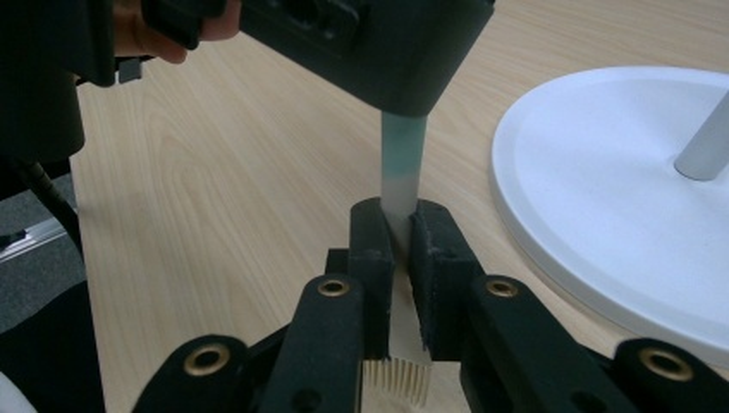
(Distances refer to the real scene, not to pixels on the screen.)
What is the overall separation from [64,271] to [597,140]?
1.263 meters

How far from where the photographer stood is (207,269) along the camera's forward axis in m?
0.201

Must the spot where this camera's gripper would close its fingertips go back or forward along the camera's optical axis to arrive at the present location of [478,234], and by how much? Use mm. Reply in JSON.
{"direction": "forward", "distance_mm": 86}

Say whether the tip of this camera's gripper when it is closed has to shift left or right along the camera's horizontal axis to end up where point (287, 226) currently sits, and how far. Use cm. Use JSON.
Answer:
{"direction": "left", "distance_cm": 5.2}

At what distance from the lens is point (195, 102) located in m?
0.319

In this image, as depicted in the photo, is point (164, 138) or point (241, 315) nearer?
point (241, 315)

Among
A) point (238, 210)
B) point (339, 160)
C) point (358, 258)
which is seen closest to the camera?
point (358, 258)

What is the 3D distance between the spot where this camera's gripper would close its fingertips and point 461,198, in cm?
11.4

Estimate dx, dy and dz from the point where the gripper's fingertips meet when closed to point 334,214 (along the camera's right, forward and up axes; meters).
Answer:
(-0.026, 0.105, 0.002)

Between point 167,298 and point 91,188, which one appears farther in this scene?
point 91,188

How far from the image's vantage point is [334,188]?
23.2 centimetres

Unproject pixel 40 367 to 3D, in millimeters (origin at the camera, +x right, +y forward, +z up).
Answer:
(-209, 240, -104)

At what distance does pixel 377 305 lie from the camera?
73mm

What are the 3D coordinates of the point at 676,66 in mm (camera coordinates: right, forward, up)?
(235, 279, 105)

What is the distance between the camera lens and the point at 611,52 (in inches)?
11.87

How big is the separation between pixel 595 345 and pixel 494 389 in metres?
0.120

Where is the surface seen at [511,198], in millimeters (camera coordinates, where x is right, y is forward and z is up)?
(78, 197, 4)

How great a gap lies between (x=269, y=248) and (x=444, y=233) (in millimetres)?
144

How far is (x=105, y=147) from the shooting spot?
0.289 metres

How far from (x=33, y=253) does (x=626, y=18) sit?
1430 millimetres

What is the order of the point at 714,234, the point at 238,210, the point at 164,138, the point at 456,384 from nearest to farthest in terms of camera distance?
the point at 456,384 < the point at 714,234 < the point at 238,210 < the point at 164,138

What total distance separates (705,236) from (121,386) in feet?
0.899

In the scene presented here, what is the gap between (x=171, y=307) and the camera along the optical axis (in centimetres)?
18.8

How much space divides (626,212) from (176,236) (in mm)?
245

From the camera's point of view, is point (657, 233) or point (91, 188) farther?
point (91, 188)

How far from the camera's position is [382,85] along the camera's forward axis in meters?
0.068

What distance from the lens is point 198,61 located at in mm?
371
